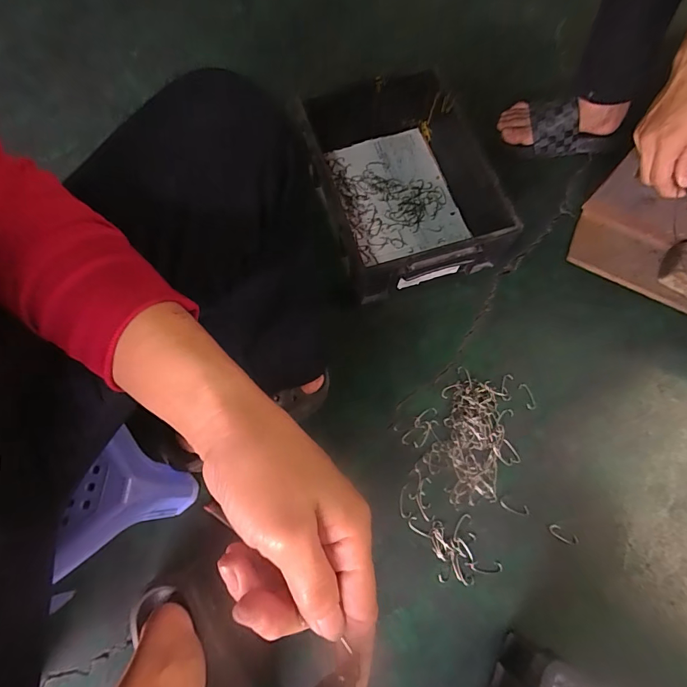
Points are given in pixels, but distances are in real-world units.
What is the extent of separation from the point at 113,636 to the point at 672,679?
702 mm

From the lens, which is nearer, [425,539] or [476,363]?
[425,539]

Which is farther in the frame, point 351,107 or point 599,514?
point 351,107

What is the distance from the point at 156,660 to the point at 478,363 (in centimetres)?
54.6

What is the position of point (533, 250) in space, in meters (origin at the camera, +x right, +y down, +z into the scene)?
(0.331, -0.161, 0.727)

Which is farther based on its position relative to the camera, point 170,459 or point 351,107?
point 351,107

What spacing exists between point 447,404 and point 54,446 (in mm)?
485

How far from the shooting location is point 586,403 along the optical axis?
637mm

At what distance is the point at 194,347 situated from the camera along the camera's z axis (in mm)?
203

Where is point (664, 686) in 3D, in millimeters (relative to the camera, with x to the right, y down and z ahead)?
(399, 426, 519)

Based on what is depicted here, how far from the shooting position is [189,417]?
198 mm

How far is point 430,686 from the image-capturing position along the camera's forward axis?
515 mm

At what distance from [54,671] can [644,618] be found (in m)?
0.745

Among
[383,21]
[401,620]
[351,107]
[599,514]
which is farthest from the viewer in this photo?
[383,21]

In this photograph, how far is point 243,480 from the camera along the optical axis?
17.2 centimetres

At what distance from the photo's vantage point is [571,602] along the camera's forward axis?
21.99 inches

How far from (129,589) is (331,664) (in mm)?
273

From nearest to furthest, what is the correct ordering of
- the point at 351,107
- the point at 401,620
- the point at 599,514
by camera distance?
the point at 401,620 < the point at 599,514 < the point at 351,107

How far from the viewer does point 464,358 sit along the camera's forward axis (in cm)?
65.6

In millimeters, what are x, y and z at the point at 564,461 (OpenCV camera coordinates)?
(322, 172, 609)

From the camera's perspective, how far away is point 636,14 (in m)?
0.645

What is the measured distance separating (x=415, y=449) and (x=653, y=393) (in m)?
0.389

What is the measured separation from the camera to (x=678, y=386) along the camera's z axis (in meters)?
0.661
